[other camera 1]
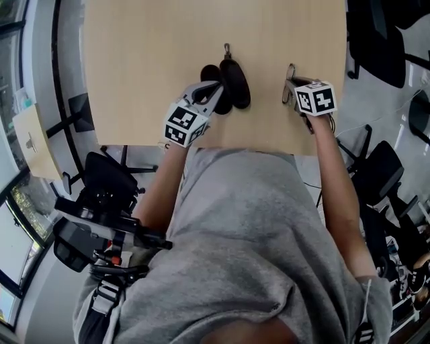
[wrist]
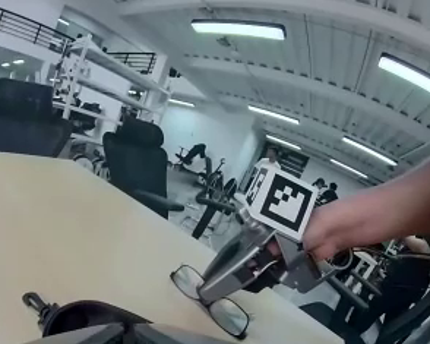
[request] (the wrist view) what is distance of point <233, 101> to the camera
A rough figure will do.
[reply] 543 cm
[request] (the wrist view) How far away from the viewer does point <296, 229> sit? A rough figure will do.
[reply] 26 cm
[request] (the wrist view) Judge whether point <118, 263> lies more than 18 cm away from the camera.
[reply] Yes
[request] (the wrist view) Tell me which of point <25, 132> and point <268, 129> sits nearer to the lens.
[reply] Point <25, 132>
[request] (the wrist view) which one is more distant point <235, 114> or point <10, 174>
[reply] Point <235, 114>
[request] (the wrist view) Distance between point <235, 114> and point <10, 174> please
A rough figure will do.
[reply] 532 cm
